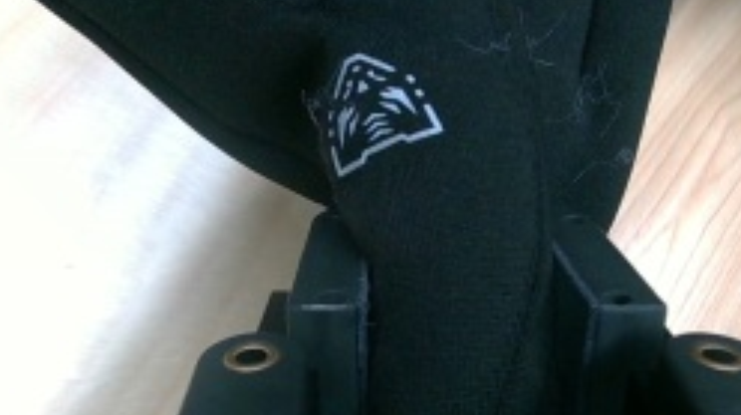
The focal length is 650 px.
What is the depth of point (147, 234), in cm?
17.7
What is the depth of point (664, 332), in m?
0.08
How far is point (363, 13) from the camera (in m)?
0.10
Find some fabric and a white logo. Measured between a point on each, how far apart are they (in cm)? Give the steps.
Fabric: pixel (461, 300), depth: about 8.7 cm
White logo: pixel (371, 132), depth: about 9.3 cm
Difference across the image: about 2.7 cm
Depth difference = 9.3 - 8.7 = 0.6 cm
Distance = sqrt(difference across the image^2 + depth difference^2) = sqrt(2.7^2 + 0.6^2) = 2.8 cm
